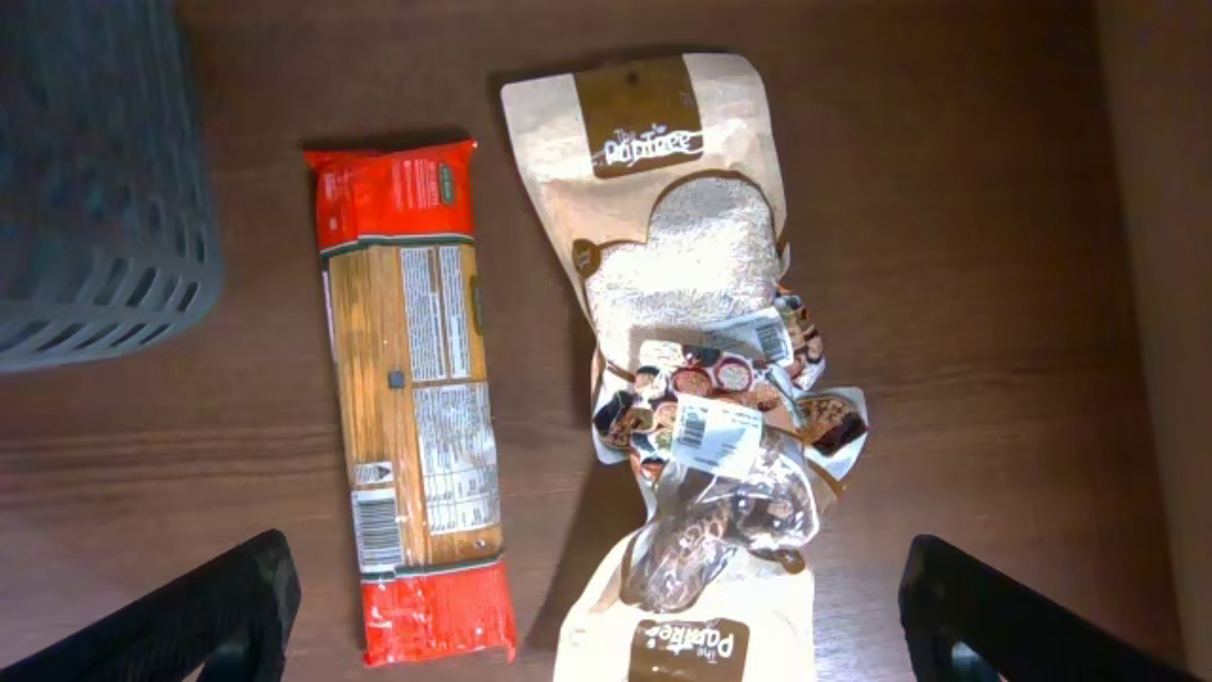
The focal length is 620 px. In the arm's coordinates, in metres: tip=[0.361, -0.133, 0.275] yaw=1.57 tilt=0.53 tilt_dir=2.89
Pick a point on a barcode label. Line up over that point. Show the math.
Barcode label: pixel (375, 510)
Where the gripper would land: (536, 433)
Gap right in the image ≈ -0.087 m
Gap up in the image ≈ -0.039 m
Image right, in the arm's axes = (cos(yaw), sin(yaw)) = (cos(1.57), sin(1.57)) = (0.001, 1.000)
Image up, in the arm's axes = (-sin(yaw), cos(yaw)) = (-1.000, 0.001)
Move = gap right * image right + gap up * image up = -0.087 * (0.001, 1.000) + (-0.039) * (-1.000, 0.001) = (0.039, -0.087) m
Target = tip + move = (0.361, -0.133) + (0.039, -0.087) = (0.400, -0.220) m
Distance to move = sqrt(0.039^2 + (-0.087)^2) = 0.095 m
Lined up already (within 0.02 m)? 0.095 >= 0.02, so no
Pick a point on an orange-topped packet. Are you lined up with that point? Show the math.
Orange-topped packet: pixel (392, 197)
Where the gripper would land: (536, 433)
Gap right in the image ≈ -0.083 m
Gap up in the image ≈ 0.132 m
Image right, in the arm's axes = (cos(yaw), sin(yaw)) = (cos(1.57), sin(1.57)) = (0.001, 1.000)
Image up, in the arm's axes = (-sin(yaw), cos(yaw)) = (-1.000, 0.001)
Move = gap right * image right + gap up * image up = -0.083 * (0.001, 1.000) + 0.132 * (-1.000, 0.001) = (-0.132, -0.083) m
Target = tip + move = (0.361, -0.133) + (-0.132, -0.083) = (0.229, -0.216) m
Distance to move = sqrt((-0.132)^2 + (-0.083)^2) = 0.156 m
Lined up (within 0.02 m)? 0.156 >= 0.02, so no
